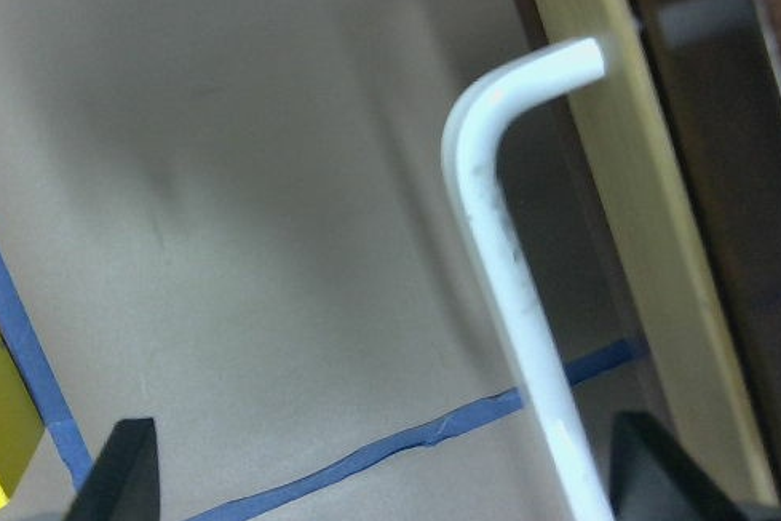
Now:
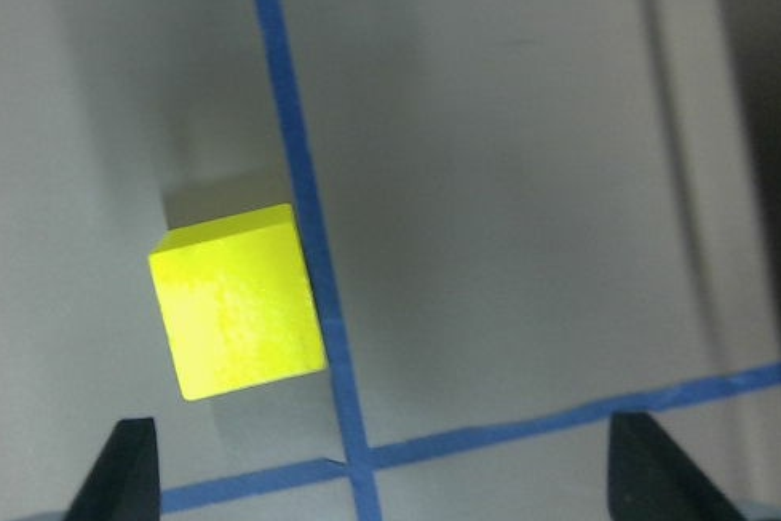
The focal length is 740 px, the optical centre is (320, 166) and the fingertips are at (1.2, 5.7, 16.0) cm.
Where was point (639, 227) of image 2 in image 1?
[379, 260]
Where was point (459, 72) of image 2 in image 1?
[147, 134]
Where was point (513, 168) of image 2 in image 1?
[229, 225]
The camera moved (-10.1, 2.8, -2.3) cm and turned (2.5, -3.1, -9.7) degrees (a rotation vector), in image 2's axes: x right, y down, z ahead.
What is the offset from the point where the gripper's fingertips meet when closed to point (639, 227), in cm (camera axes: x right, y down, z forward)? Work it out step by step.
In image 1: (379, 260)
Lens distortion: small
With the camera's turn undone = (379, 260) rotated by (-2.5, 3.1, 9.7) degrees = (400, 306)
Shift in x = 400 - 639 = -239 px
Pixels from centre = 400 - 320 = 80 px
Depth = (focal length · move right - pixels from centre · move ahead) / shift = (740 · (-10.1) - 80 · (-2.3)) / (-239) = (-7474 - (-184)) / (-239) = -7290 / (-239) = 30.5 cm
Right of the camera = (x - centre x) · depth / focal length = (639 - 320) · 30.5 / 740 = 13.1 cm
Down from the camera = (y - centre y) · depth / focal length = (227 - 166) · 30.5 / 740 = 2.5 cm
From the fingertips = (right, down, depth) - fingertips = (13.1, 2.5, 30.5) - (1.2, 5.7, 16.0) = (11.9, -3.2, 14.5) cm
Would the fingertips close on that exact spot? no
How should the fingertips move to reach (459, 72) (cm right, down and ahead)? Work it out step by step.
In image 1: (147, 134)
Lens distortion: small
With the camera's turn undone = (147, 134) rotated by (-2.5, 3.1, 9.7) degrees = (194, 141)
Shift in x = 194 - 459 = -265 px
Pixels from centre = 194 - 320 = -126 px
Depth = (focal length · move right - pixels from centre · move ahead) / shift = (740 · (-10.1) - (-126) · (-2.3)) / (-265) = (-7474 - 289.8) / (-265) = -7763.8 / (-265) = 29.3 cm
Right of the camera = (x - centre x) · depth / focal length = (459 - 320) · 29.3 / 740 = 5.5 cm
Down from the camera = (y - centre y) · depth / focal length = (72 - 166) · 29.3 / 740 = -3.7 cm
From the fingertips = (right, down, depth) - fingertips = (5.5, -3.7, 29.3) - (1.2, 5.7, 16.0) = (4.3, -9.4, 13.3) cm
Would the fingertips close on that exact spot? no
